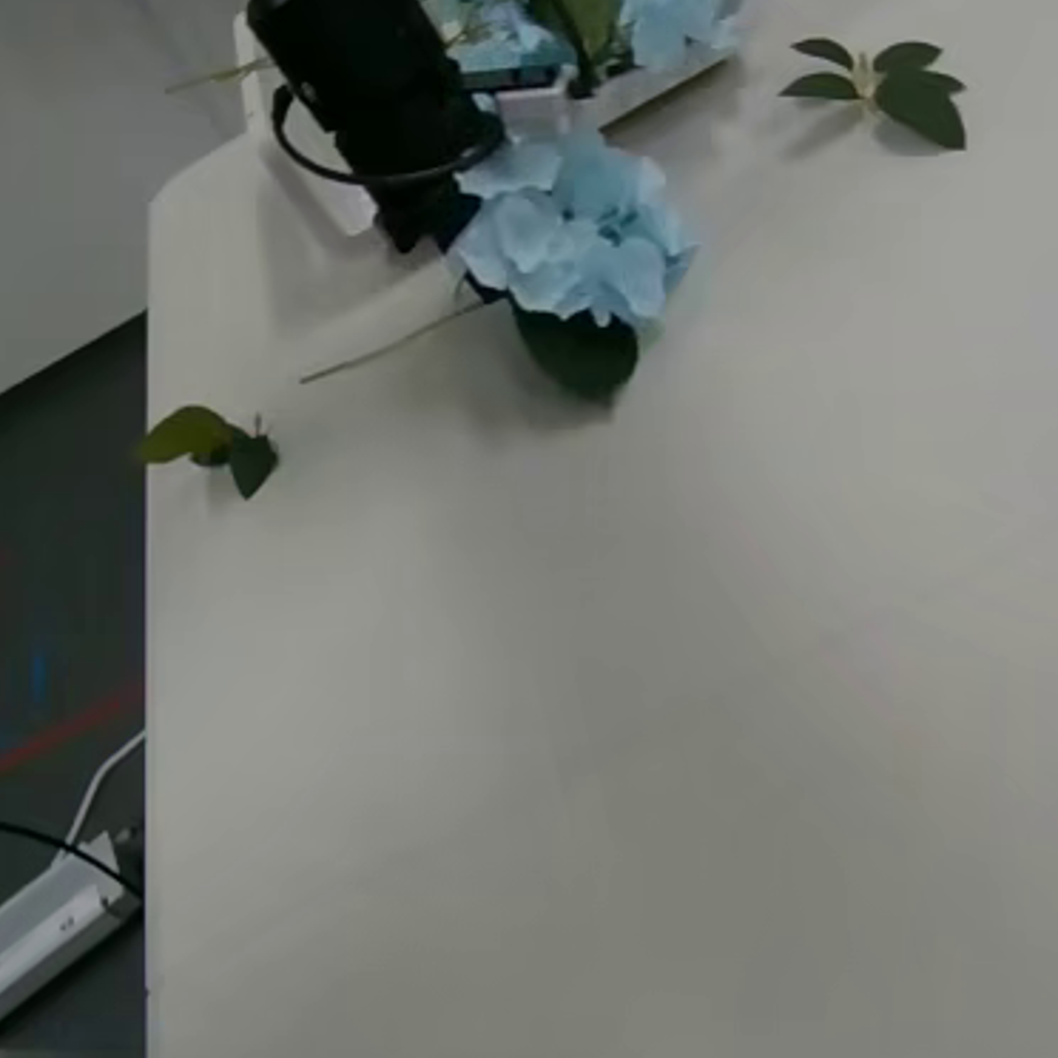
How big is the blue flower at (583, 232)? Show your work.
Actual size: about 14.0 cm
Edges: (467, 174), (678, 280)
Apparent size = sqrt((678 - 467)^2 + (280 - 174)^2) = 236 px
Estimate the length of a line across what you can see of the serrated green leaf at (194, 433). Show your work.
Actual size: about 5.7 cm
Edges: (145, 436), (233, 431)
Apparent size = sqrt((233 - 145)^2 + (436 - 431)^2) = 88 px
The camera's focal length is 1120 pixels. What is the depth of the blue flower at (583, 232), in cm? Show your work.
Depth = focal length * actual size / apparent size = 1120 * 14.0 / 236 = 66.4 cm
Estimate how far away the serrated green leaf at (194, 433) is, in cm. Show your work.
Depth = focal length * actual size / apparent size = 1120 * 5.7 / 88 = 72.5 cm
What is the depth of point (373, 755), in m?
0.57
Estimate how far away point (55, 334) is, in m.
2.65
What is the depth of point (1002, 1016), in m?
0.39
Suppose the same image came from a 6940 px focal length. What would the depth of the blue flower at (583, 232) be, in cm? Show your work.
Depth = focal length * actual size / apparent size = 6940 * 14.0 / 236 = 411.7 cm
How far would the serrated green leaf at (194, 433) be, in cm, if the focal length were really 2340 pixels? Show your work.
Depth = focal length * actual size / apparent size = 2340 * 5.7 / 88 = 151.6 cm
